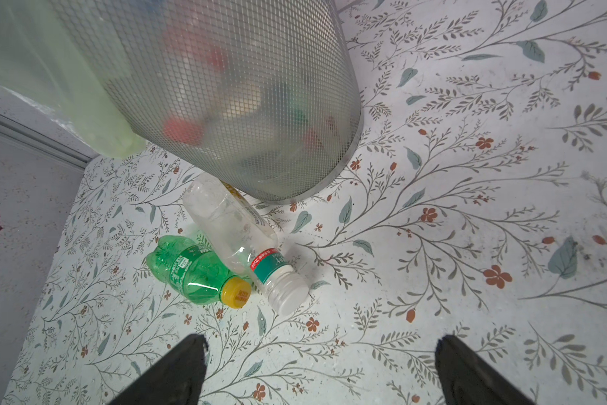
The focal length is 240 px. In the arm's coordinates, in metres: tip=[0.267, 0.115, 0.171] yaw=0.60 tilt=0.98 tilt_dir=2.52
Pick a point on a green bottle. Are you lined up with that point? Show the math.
Green bottle: pixel (192, 269)
Spot straight below the gripper: (398, 338)
Gap right in the image ≈ -0.212 m
Gap up in the image ≈ 0.067 m
Image right, in the arm's axes = (cos(yaw), sin(yaw)) = (cos(0.60), sin(0.60)) = (0.825, 0.565)
Image up, in the arm's axes = (-sin(yaw), cos(yaw)) = (-0.565, 0.825)
Move = gap right × image right + gap up × image up = -0.212 × (0.825, 0.565) + 0.067 × (-0.565, 0.825) = (-0.213, -0.065) m
Target = tip + move = (0.267, 0.115) + (-0.213, -0.065) = (0.054, 0.050) m
Length of the move = √((-0.213)² + (-0.065)²) = 0.223 m
Lined up (within 0.02 m)? 0.223 ≥ 0.02, so no
